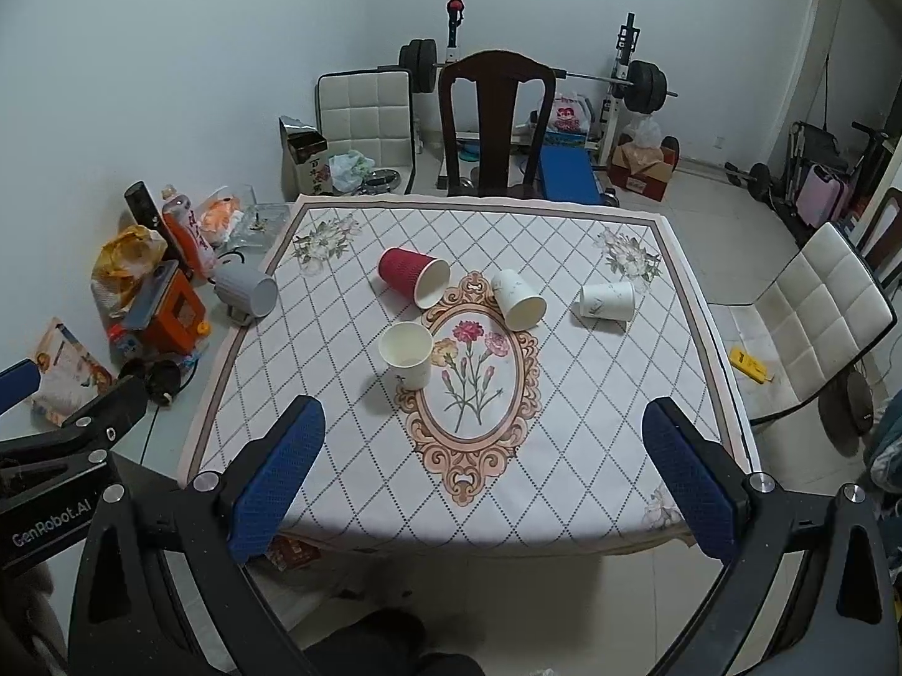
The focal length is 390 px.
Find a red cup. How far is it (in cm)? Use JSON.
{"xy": [418, 275], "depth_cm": 61.1}
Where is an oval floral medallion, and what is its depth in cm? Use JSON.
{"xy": [466, 424], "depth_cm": 52.9}
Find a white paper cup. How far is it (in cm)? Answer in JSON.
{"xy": [608, 300], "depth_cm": 62.7}
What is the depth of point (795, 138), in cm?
212.2
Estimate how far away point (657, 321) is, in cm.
67.0
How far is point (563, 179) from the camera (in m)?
1.91
